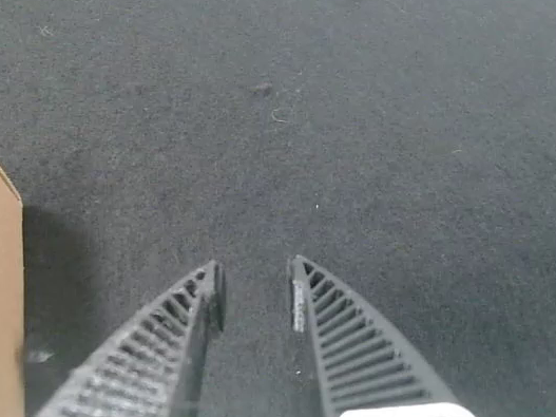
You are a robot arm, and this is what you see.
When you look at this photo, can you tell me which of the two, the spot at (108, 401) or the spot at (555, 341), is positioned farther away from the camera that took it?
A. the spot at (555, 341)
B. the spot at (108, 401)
A. the spot at (555, 341)

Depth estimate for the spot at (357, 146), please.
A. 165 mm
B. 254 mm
B. 254 mm

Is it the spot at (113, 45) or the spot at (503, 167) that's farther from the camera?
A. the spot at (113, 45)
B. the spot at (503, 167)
A. the spot at (113, 45)

